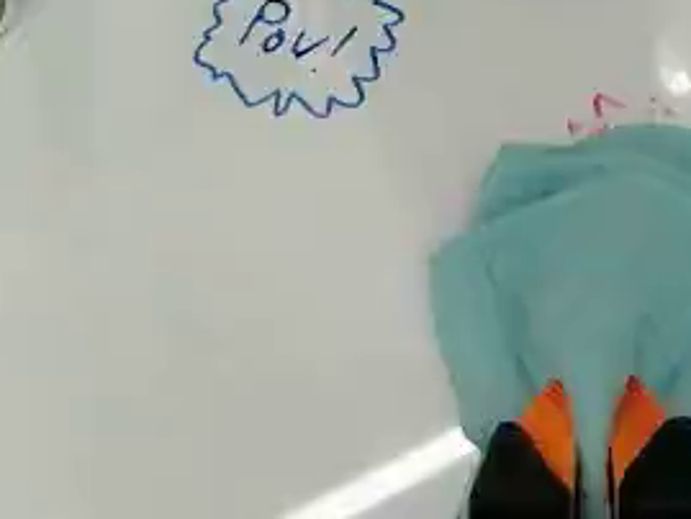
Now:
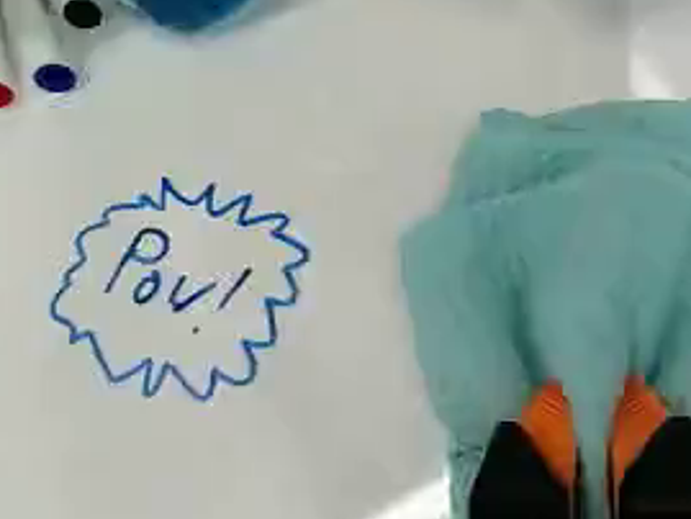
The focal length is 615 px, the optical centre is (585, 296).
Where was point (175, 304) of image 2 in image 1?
[297, 52]
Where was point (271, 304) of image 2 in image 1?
[374, 51]
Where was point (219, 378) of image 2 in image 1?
[334, 103]
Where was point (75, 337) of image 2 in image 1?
[216, 76]
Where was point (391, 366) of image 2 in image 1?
[471, 92]
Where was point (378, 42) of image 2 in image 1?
out of view
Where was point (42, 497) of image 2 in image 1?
[194, 186]
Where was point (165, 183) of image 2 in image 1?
out of view
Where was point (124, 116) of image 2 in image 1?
out of view
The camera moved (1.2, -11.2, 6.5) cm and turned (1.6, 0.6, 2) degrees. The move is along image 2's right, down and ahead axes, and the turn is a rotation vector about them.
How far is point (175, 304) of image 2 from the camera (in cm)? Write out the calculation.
Match in image 1: (297, 52)
Lens distortion: small
Without the rotation = (297, 52) rotated by (-1.6, -0.6, -2) degrees = (284, 81)
Shift in y = 81 - 304 = -223 px
Pixels from centre = 81 - 296 = -215 px
Depth = (focal length * move down - pixels from centre * move ahead) / shift = (615 * (-11.2) - (-215) * 6.5) / (-223) = (-6888 - (-1397.5)) / (-223) = -5490.5 / (-223) = 24.6 cm
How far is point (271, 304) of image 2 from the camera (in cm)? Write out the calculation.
Match in image 1: (374, 51)
Lens distortion: small
Without the rotation = (374, 51) rotated by (-1.6, -0.6, -2) degrees = (361, 77)
Shift in y = 77 - 304 = -227 px
Pixels from centre = 77 - 296 = -219 px
Depth = (focal length * move down - pixels from centre * move ahead) / shift = (615 * (-11.2) - (-219) * 6.5) / (-227) = (-6888 - (-1423.5)) / (-227) = -5464.5 / (-227) = 24.1 cm
